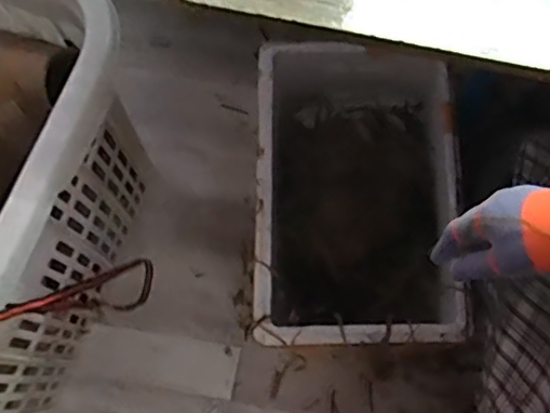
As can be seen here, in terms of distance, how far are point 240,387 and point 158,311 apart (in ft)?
0.518

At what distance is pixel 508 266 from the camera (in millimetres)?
461

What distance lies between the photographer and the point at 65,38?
0.757 m

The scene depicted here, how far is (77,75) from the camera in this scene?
604mm

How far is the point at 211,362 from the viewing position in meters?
0.924

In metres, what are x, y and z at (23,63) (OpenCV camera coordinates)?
(-0.253, -0.148, 0.705)

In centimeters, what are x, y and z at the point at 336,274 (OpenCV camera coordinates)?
(8.6, 8.9, 84.4)

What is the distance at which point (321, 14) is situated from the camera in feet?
1.529

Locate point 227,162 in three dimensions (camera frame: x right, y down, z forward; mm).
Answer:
(-68, -69, 1033)

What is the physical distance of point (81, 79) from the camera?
605 mm

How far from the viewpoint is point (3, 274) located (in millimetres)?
564

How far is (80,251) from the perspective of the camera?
0.776m

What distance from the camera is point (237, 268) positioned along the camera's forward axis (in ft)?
3.187

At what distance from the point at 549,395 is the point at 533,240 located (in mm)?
161
